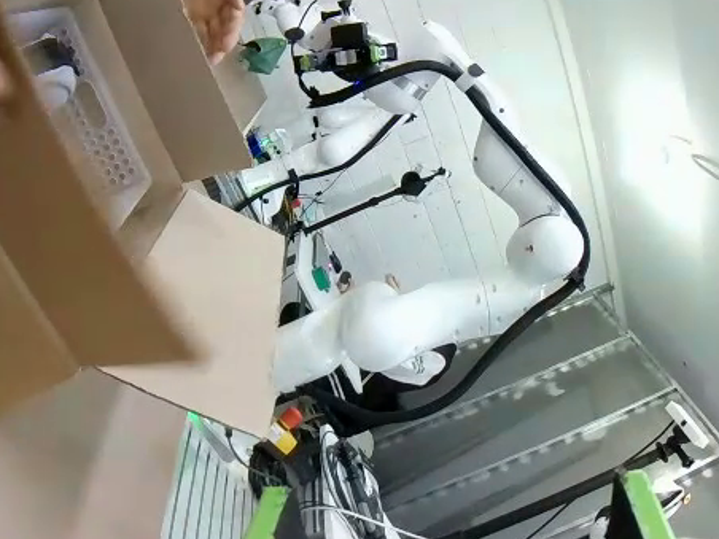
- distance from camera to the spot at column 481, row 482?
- I'd estimate 347.1 centimetres.
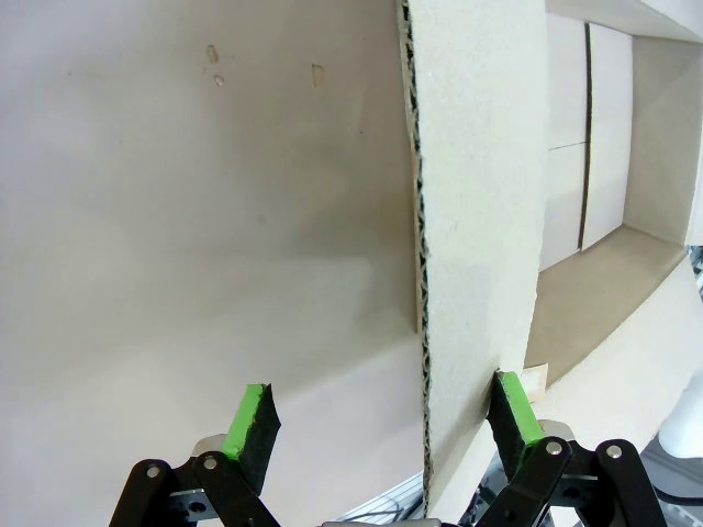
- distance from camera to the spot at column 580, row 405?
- I'd estimate 23.7 centimetres.
